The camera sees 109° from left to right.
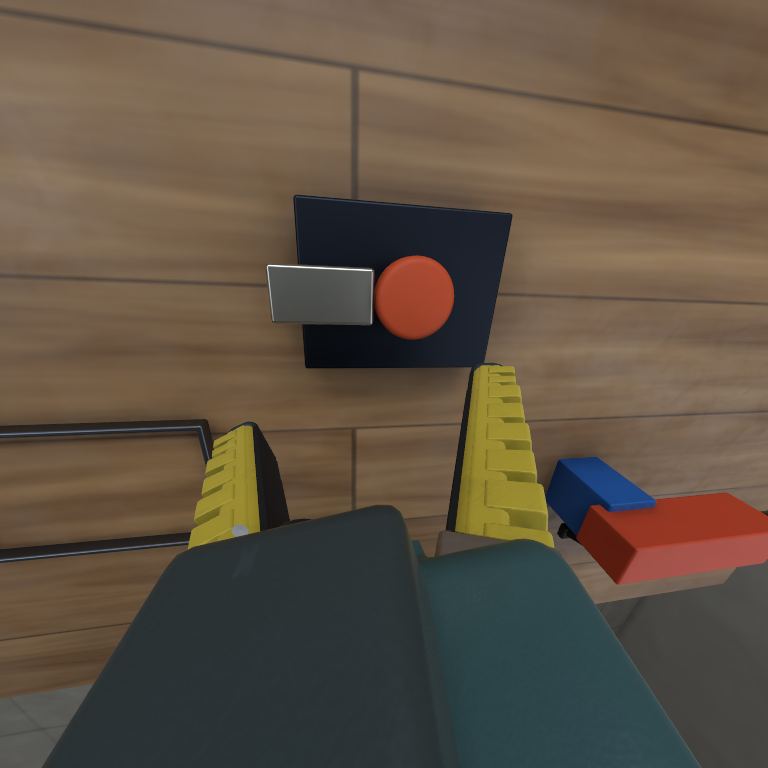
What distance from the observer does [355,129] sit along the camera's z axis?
6.58 inches

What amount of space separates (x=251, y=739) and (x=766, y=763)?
3.138m

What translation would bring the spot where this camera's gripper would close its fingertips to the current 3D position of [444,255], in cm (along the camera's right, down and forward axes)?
(4.6, -9.6, 2.8)

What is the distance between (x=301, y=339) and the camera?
211 millimetres

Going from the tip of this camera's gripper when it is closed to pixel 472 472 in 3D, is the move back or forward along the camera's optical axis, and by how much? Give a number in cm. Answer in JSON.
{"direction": "back", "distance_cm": 6.6}

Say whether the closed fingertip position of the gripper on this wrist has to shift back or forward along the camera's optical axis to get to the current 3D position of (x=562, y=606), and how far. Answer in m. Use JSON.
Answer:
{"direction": "back", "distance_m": 0.104}

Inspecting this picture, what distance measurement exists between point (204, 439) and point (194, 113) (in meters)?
0.211

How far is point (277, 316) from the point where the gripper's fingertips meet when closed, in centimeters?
7.1

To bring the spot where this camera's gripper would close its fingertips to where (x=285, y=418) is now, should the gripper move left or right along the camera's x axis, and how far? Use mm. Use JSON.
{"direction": "left", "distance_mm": 76}

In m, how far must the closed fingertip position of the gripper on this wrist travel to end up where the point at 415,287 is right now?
0.072

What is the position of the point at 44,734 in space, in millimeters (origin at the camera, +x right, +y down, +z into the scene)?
(-1986, 2050, 1598)

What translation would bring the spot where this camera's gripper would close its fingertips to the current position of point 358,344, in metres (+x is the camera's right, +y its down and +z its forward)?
(-0.009, -0.043, 0.042)

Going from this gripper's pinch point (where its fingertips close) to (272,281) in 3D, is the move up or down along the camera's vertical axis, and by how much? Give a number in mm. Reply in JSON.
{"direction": "up", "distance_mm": 68}

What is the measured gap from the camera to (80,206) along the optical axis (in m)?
0.162

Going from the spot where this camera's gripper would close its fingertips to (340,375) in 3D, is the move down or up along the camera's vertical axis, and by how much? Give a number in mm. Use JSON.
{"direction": "up", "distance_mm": 24}

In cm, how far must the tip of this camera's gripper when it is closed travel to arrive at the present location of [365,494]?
17.0

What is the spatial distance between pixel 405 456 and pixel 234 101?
0.916 feet

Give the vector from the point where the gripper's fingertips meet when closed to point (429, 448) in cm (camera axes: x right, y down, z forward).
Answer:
(5.3, 4.7, 12.9)

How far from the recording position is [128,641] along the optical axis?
0.027 m

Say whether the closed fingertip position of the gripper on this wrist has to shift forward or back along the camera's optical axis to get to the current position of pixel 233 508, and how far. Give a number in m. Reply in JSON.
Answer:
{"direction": "back", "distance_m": 0.056}
